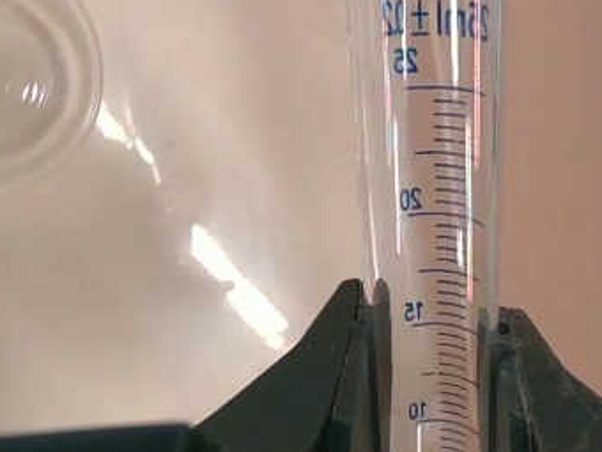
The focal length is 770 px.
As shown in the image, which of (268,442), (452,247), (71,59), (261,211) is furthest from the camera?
(261,211)

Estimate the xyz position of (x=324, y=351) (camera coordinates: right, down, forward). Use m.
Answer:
(0.004, 0.018, 0.109)

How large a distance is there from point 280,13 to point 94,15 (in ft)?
0.19

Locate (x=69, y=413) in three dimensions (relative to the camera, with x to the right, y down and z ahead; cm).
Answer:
(-7.1, 5.9, 26.0)

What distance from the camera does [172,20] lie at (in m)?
0.25

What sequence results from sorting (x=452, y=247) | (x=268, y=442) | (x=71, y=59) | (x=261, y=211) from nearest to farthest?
(x=268, y=442) < (x=452, y=247) < (x=71, y=59) < (x=261, y=211)

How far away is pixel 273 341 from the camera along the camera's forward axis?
27.6 cm

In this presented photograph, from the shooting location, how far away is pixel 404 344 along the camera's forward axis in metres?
0.12

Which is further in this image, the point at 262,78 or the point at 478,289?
the point at 262,78

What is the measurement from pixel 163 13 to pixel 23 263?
87 millimetres

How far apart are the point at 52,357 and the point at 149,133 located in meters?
0.07

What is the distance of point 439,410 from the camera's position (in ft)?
0.38

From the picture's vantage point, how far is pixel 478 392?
0.12 metres

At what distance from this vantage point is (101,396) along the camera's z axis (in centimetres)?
26.2

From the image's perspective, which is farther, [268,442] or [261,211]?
[261,211]

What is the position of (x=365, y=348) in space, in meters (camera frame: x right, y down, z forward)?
(0.010, 0.018, 0.111)

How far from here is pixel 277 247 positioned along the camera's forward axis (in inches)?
10.69

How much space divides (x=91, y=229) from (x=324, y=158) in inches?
3.07

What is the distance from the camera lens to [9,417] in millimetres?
255

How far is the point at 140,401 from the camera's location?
10.49 inches

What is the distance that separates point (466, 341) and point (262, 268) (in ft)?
0.52
